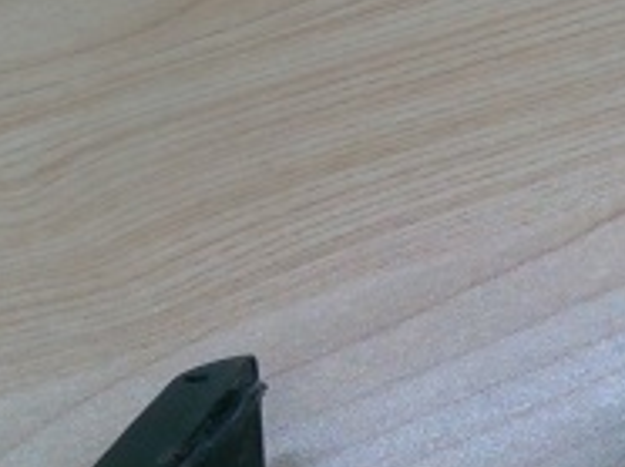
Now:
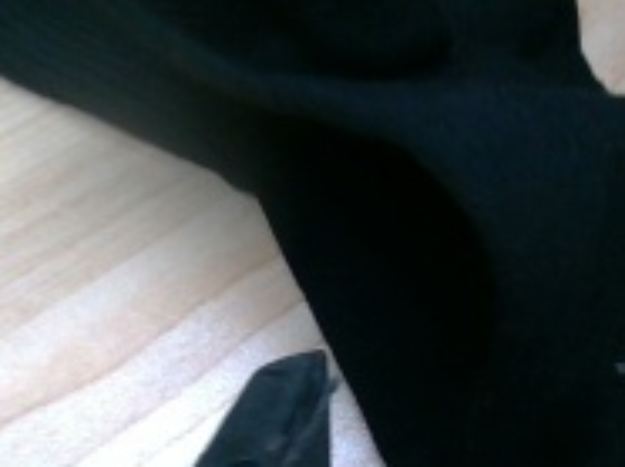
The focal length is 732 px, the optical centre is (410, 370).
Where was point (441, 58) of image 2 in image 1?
out of view
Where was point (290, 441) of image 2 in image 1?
on the gripper
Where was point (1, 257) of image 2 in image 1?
out of view
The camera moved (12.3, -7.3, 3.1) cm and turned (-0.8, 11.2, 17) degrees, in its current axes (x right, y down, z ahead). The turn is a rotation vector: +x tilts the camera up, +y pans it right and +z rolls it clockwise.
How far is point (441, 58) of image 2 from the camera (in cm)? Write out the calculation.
Match in image 1: out of view, so can't triangulate
Depth ≈ 16.7 cm
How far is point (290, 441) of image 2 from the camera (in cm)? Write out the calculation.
Match in image 1: it moves with the camera, so can't triangulate
Depth ≈ 7.7 cm
